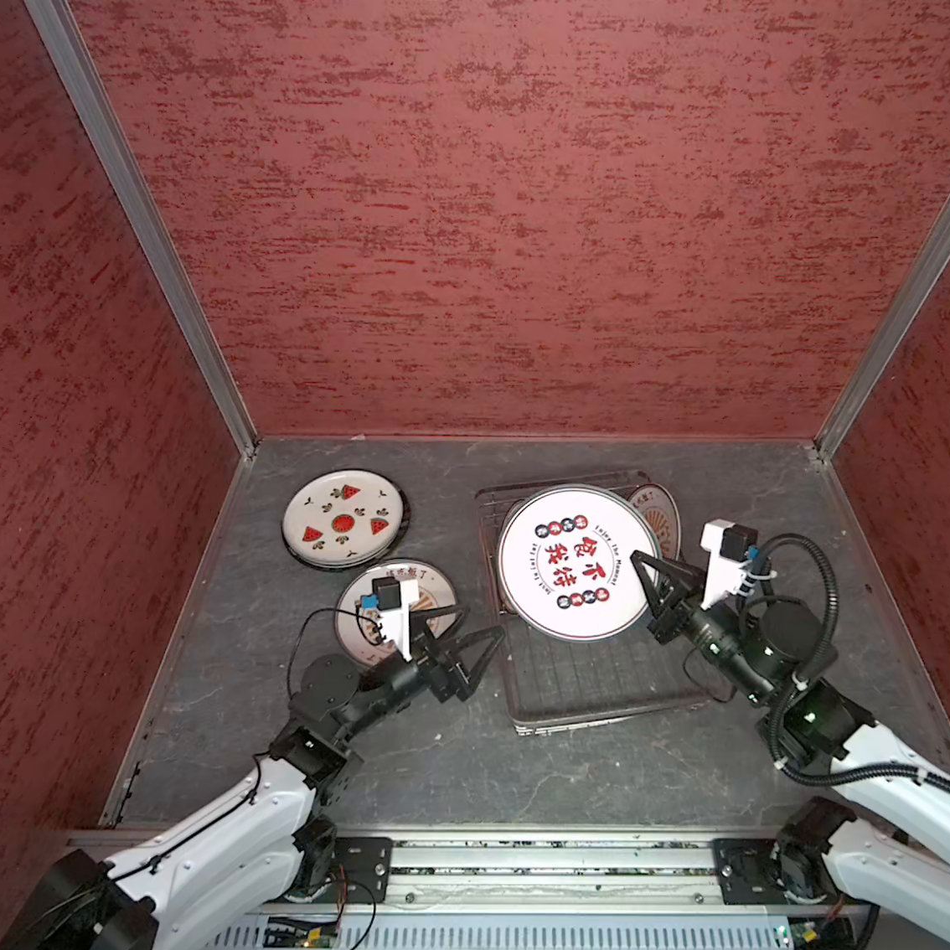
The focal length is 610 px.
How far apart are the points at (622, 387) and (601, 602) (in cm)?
56.3
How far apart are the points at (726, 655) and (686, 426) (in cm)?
72.2
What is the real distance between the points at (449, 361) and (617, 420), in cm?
36.9
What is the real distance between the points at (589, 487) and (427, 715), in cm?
43.3
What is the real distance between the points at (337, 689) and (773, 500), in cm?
89.9
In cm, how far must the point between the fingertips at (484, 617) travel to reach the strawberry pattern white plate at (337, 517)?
45.6
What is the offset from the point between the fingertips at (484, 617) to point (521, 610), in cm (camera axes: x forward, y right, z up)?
2.3, 4.5, 0.5
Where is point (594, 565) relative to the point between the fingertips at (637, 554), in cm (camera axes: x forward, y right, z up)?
1.9, -4.8, -1.5
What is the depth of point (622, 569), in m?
0.732
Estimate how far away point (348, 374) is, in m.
1.161
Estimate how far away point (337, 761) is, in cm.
63.3
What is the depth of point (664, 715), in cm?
88.4
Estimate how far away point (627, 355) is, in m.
1.120
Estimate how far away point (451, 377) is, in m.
1.156
